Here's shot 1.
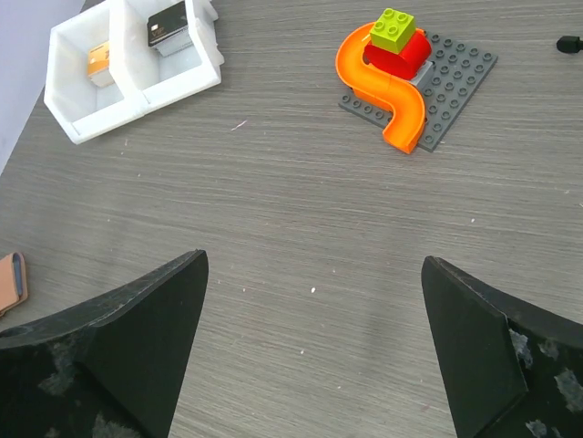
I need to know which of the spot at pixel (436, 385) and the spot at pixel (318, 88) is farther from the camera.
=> The more distant is the spot at pixel (318, 88).
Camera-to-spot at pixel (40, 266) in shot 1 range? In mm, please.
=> About 571 mm.
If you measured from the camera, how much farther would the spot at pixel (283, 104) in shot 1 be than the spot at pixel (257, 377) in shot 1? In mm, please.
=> That's about 98 mm.
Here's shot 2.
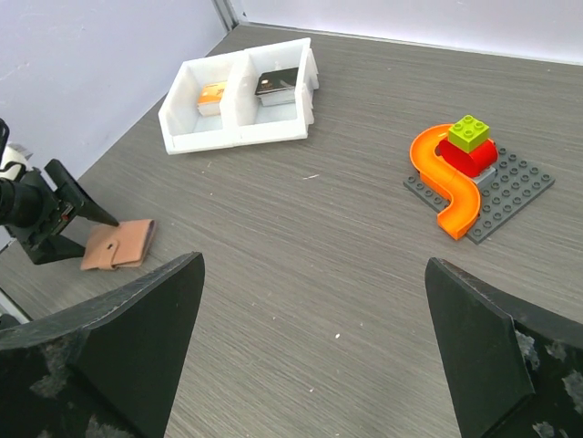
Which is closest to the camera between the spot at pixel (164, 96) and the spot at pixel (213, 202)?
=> The spot at pixel (213, 202) is closest.
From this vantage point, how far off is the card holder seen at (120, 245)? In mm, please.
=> Estimated at 588 mm.
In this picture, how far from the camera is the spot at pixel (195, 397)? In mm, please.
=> Close to 442 mm.
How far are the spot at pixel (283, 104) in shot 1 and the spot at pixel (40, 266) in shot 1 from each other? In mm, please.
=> The distance is about 407 mm.
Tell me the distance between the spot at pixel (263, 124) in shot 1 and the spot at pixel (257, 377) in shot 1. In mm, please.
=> I'd say 298 mm.
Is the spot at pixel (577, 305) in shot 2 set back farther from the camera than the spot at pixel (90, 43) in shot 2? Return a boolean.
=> False
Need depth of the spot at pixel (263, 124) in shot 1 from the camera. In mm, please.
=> That's 503 mm.
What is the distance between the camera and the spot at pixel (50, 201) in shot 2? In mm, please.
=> Roughly 532 mm from the viewpoint.
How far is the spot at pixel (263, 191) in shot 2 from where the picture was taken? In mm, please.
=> I'd say 588 mm.
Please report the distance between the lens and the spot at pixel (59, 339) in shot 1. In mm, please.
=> Roughly 73 mm from the viewpoint.
